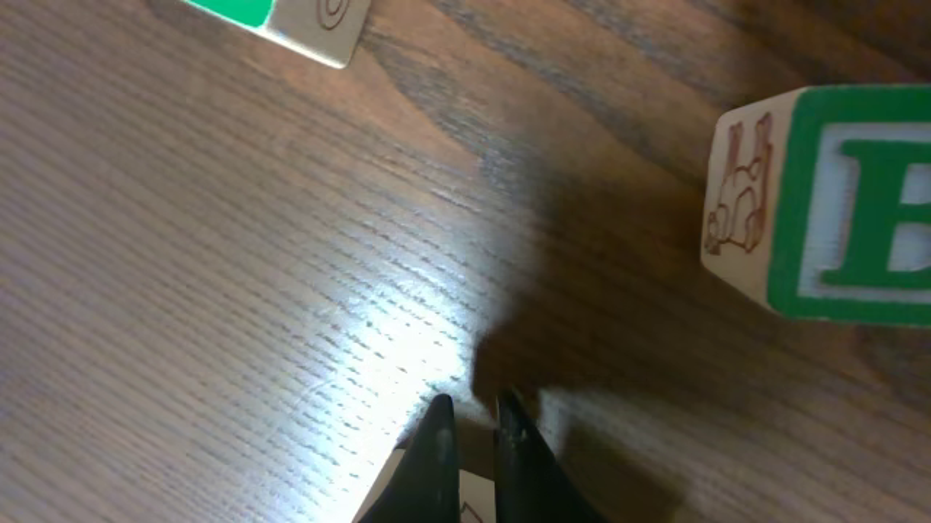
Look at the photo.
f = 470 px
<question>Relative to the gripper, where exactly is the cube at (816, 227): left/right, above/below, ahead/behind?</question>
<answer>4.7cm to the right, 4.9cm up and 1.4cm back to reach the cube at (816, 227).</answer>
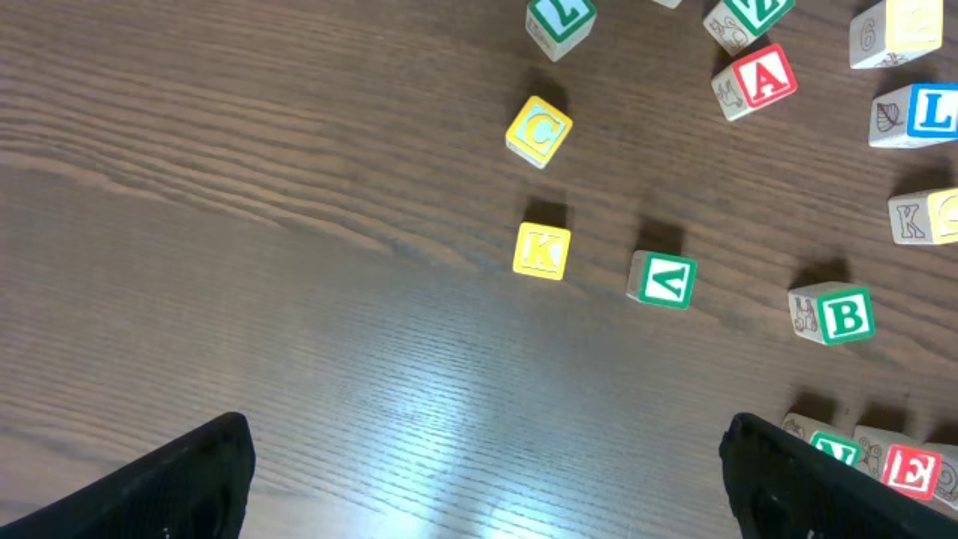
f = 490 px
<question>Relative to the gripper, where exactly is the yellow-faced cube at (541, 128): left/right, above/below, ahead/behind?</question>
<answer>3.4cm to the right, 2.2cm up and 22.1cm forward to reach the yellow-faced cube at (541, 128).</answer>
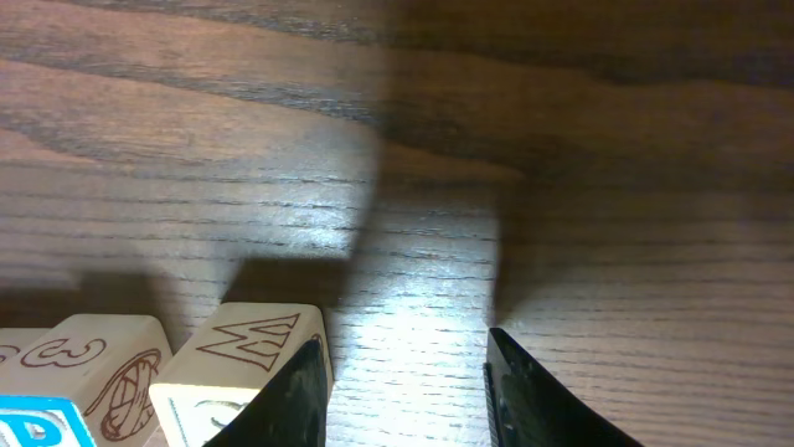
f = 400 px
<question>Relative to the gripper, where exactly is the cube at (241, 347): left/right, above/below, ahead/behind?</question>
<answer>3.6cm to the left, 0.4cm up and 0.2cm forward to reach the cube at (241, 347).</answer>
